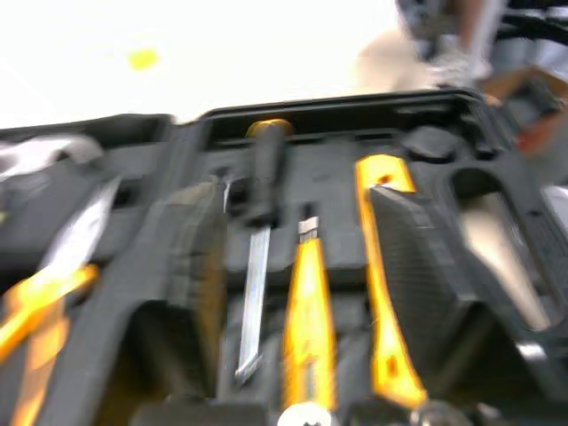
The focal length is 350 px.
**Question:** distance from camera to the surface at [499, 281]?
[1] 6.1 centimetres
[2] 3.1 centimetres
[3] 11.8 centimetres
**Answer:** 1

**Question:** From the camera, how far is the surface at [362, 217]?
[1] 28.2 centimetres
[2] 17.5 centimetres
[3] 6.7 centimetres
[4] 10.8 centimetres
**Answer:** 2

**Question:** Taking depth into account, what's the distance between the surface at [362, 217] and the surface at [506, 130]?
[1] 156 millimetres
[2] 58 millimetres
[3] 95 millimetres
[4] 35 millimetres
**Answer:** 3

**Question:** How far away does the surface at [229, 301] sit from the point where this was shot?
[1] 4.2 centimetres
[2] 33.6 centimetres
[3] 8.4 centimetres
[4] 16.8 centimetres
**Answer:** 4

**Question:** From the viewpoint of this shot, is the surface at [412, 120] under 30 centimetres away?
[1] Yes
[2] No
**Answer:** 1

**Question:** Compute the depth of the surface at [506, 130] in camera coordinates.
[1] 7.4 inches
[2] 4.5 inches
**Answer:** 1

